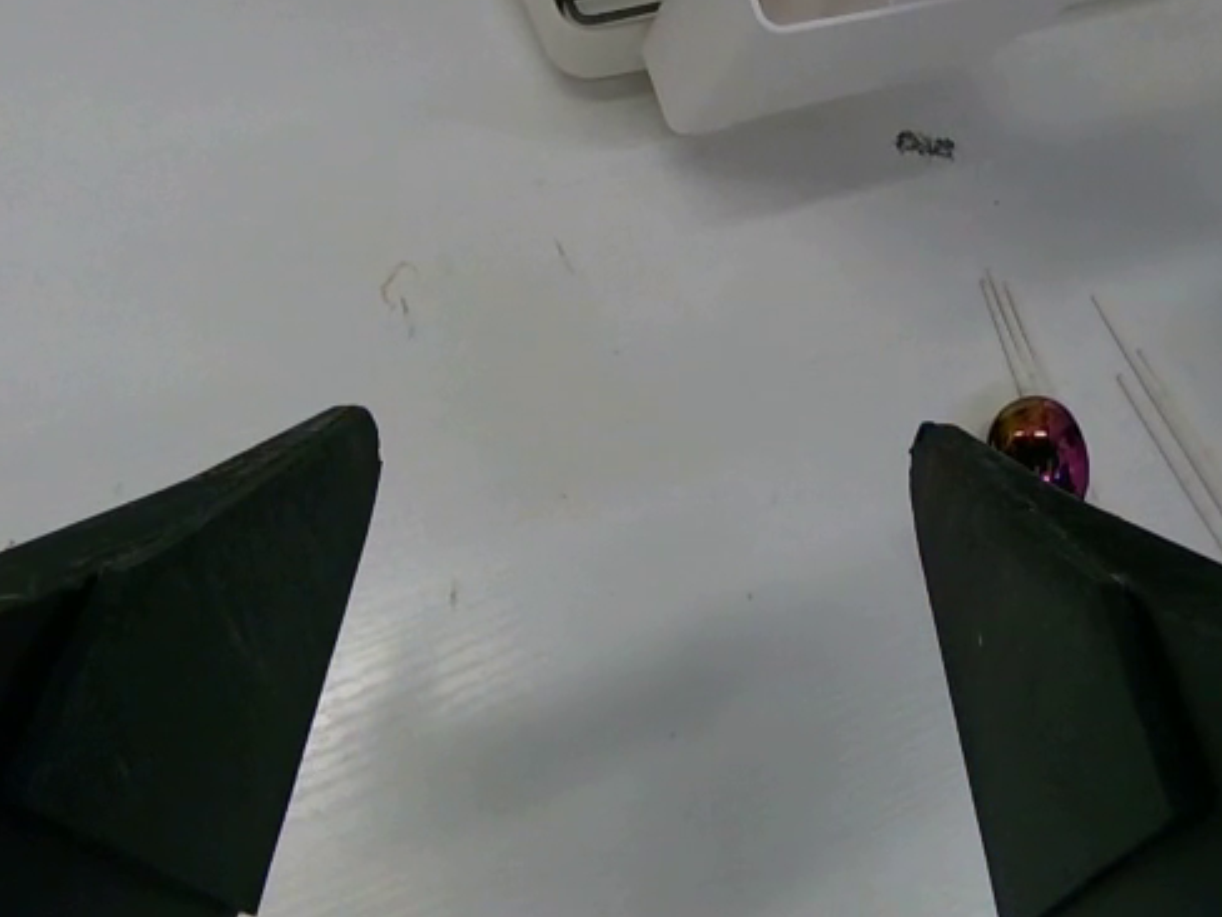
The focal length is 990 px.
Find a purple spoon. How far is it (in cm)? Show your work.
Location: (1040, 442)
Endpoints: (1003, 409), (1088, 467)
Size in pixels = sqrt((1088 - 1003)^2 + (467 - 409)^2) = 103 px
Real size: about 3.9 cm
Distance from the camera = focal length * real size / size in pixels = 990 * 3.9 / 103 = 37.5 cm
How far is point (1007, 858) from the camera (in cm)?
10.6
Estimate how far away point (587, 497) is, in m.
0.353
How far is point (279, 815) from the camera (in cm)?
11.7
